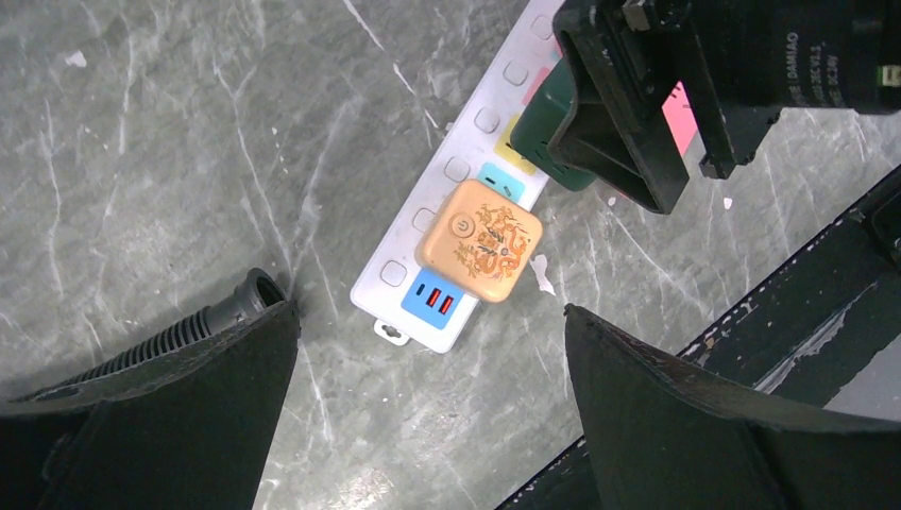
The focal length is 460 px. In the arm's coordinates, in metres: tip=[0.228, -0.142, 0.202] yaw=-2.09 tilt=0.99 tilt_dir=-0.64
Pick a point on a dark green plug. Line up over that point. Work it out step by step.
Dark green plug: at (542, 117)
Spot straight below the gripper: (399, 304)
Error right in the image: about 0.071 m
Error up in the image: about 0.103 m
Image right, in the arm's axes = (cos(yaw), sin(yaw)) = (cos(-2.09), sin(-2.09)) = (-0.496, -0.868)
Image up, in the arm's axes = (-sin(yaw), cos(yaw)) = (0.868, -0.496)
Move = error right * image right + error up * image up = 0.071 * (-0.496, -0.868) + 0.103 * (0.868, -0.496) = (0.054, -0.113) m
New position = tip + move = (0.228, -0.142) + (0.054, -0.113) = (0.282, -0.255) m
Length of the move = sqrt(0.054^2 + (-0.113)^2) = 0.125 m
Already lined up (within 0.02 m)? 0.125 >= 0.02, so no
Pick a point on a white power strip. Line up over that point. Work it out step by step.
White power strip: at (474, 156)
Spot straight below the gripper: (399, 304)
Error right in the image: about 0.050 m
Error up in the image: about 0.104 m
Image right, in the arm's axes = (cos(yaw), sin(yaw)) = (cos(-2.09), sin(-2.09)) = (-0.496, -0.868)
Image up, in the arm's axes = (-sin(yaw), cos(yaw)) = (0.868, -0.496)
Move = error right * image right + error up * image up = 0.050 * (-0.496, -0.868) + 0.104 * (0.868, -0.496) = (0.065, -0.095) m
New position = tip + move = (0.228, -0.142) + (0.065, -0.095) = (0.293, -0.237) m
Length of the move = sqrt(0.065^2 + (-0.095)^2) = 0.115 m
Already lined up (within 0.02 m)? 0.115 >= 0.02, so no
